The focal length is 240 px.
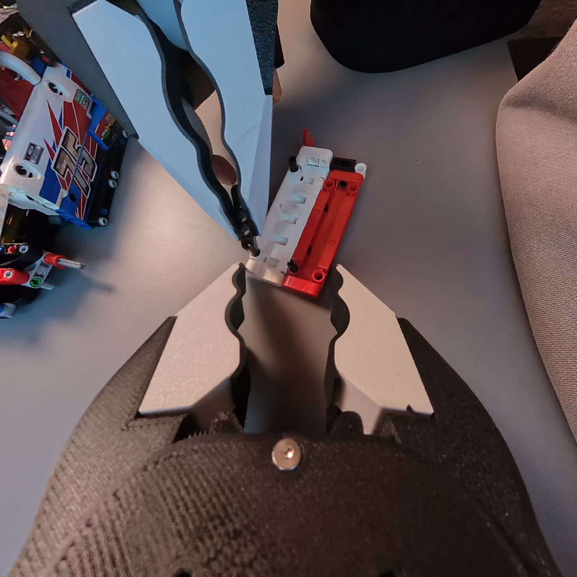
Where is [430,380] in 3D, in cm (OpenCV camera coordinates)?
(4.1, 2.6, 7.0)

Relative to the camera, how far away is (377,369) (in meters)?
0.07

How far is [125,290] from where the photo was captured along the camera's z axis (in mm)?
160

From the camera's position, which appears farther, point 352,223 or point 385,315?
point 352,223

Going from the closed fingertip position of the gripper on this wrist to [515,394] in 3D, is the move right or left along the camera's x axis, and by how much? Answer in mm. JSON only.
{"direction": "right", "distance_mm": 121}

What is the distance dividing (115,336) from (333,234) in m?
0.15

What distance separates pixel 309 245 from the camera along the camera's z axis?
152mm

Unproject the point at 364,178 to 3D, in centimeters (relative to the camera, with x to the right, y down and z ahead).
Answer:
(5.5, -8.0, 17.5)

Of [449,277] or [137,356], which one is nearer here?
[137,356]

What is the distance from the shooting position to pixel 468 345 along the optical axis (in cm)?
13.8

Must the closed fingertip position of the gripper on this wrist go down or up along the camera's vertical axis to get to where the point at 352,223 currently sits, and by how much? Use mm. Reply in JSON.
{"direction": "up", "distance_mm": 30}

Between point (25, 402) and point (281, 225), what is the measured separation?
0.611ft

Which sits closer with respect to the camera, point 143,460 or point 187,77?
point 143,460

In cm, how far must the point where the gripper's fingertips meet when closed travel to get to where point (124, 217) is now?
12.7

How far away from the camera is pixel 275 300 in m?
0.15

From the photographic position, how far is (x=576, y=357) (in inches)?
4.59

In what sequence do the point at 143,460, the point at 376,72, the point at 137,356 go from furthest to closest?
1. the point at 376,72
2. the point at 137,356
3. the point at 143,460

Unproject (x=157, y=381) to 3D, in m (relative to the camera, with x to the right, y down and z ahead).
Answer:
(-0.037, 0.026, 0.069)

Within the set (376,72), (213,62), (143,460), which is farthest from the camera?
(376,72)

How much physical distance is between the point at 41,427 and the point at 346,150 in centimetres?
26.4

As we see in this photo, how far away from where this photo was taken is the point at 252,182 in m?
0.12

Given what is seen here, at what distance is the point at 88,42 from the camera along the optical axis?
0.304 ft

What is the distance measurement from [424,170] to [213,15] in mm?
152

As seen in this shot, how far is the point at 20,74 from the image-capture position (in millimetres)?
145

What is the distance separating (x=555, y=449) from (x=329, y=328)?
125 mm

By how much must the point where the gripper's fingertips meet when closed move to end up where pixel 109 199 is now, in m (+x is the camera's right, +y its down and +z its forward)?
(-0.132, -0.051, 0.027)

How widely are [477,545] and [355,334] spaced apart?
53mm
